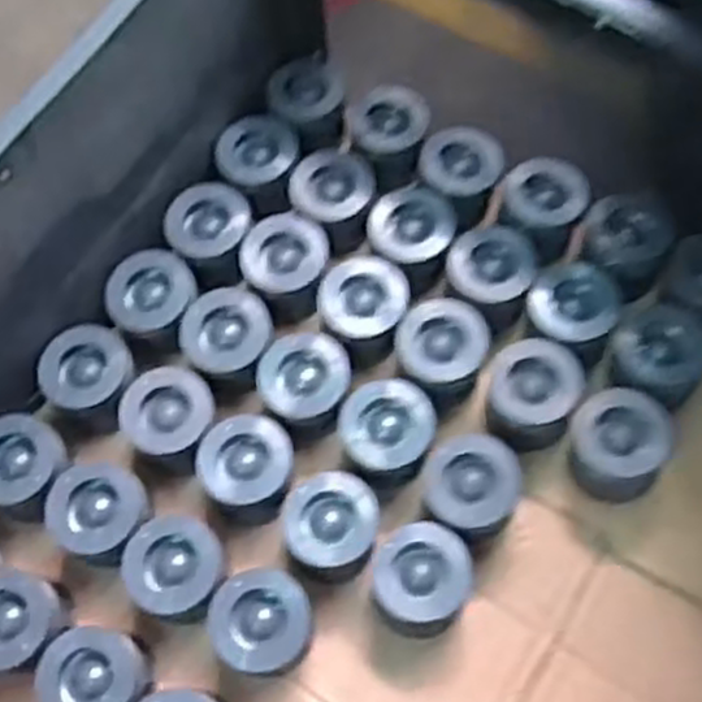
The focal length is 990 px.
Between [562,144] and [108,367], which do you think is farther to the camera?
[562,144]

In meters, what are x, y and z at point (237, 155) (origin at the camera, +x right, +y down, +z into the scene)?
(-0.119, -0.205, 1.031)

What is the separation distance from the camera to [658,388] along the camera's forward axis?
934 millimetres

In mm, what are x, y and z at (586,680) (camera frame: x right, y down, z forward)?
(203, 283, 870)

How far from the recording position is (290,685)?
902 mm

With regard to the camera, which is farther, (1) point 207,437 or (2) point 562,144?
(2) point 562,144

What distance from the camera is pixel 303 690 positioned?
0.90m

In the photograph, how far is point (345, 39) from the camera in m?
1.45

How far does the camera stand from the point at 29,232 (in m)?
0.81

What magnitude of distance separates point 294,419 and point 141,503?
0.523 ft

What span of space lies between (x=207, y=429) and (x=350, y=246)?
0.810 feet

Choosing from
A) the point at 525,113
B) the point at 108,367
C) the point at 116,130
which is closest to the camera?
the point at 116,130

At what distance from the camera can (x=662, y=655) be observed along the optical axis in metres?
0.89

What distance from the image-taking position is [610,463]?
90.4 centimetres

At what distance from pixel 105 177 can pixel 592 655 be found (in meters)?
0.61

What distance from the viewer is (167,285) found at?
3.201 feet

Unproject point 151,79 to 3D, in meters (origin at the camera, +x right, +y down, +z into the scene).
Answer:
(-0.177, -0.241, 0.870)

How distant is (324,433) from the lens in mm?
1002

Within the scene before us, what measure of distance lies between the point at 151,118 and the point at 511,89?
733mm

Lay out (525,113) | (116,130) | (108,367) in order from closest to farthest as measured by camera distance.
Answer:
(116,130) < (108,367) < (525,113)

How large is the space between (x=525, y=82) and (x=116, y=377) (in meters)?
0.82

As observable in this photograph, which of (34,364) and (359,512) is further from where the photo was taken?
(34,364)

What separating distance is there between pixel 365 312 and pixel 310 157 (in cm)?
17.9
